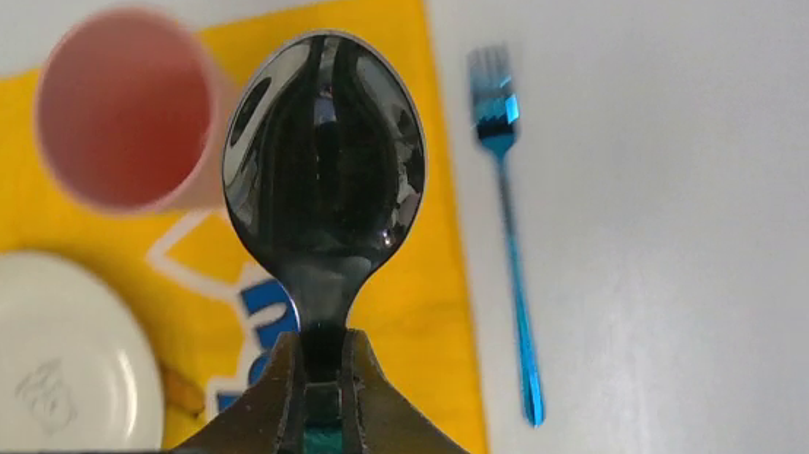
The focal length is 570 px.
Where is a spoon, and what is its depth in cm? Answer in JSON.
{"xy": [323, 159], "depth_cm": 12.1}
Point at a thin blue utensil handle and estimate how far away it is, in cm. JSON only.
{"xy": [532, 391], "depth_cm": 32.9}
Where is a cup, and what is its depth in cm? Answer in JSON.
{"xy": [135, 99], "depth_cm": 28.9}
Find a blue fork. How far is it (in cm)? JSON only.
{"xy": [495, 114], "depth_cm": 33.1}
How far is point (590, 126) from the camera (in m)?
0.322
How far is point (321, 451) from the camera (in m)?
0.117
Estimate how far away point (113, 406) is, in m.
0.373
